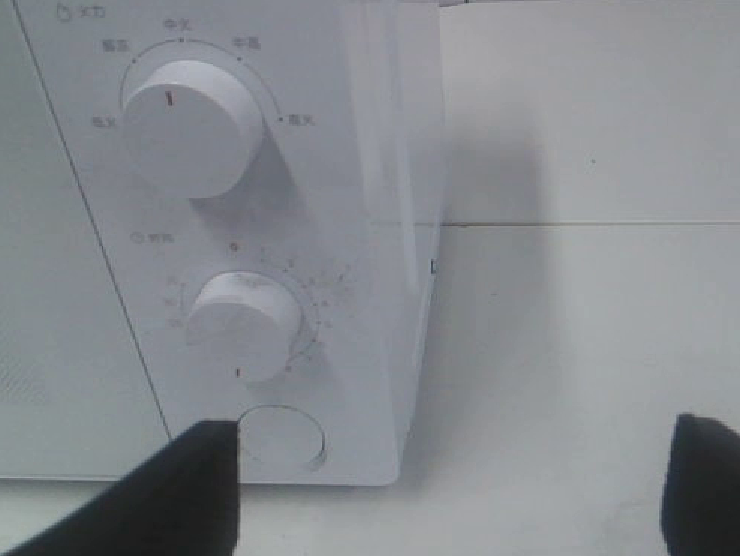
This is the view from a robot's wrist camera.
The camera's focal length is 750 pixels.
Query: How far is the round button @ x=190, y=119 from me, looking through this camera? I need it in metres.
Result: Approximately 0.211 metres
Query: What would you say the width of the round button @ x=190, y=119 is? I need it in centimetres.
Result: Approximately 4.0 centimetres
